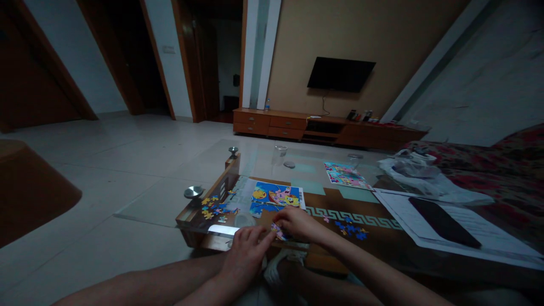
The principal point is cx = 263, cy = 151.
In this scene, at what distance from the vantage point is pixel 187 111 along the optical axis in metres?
2.284

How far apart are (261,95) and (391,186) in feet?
5.993

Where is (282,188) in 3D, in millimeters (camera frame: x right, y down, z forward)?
(67, 172, 459)

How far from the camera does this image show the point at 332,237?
0.224 m

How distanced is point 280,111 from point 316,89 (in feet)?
1.936

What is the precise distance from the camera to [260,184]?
0.464 metres

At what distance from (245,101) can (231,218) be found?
183.5cm

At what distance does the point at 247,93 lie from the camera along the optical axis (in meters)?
1.817

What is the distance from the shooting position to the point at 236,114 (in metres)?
1.694

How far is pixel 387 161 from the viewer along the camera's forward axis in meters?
0.681

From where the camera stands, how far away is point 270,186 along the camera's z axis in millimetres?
459

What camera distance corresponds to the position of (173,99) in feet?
7.275

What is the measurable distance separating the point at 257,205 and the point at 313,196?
46.3 centimetres

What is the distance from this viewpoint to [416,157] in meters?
0.573

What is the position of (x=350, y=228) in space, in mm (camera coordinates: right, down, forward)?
(229, 268, 347)

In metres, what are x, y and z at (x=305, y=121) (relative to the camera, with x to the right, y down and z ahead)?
(0.528, -0.491, 1.640)

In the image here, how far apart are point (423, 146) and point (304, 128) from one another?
1.039m
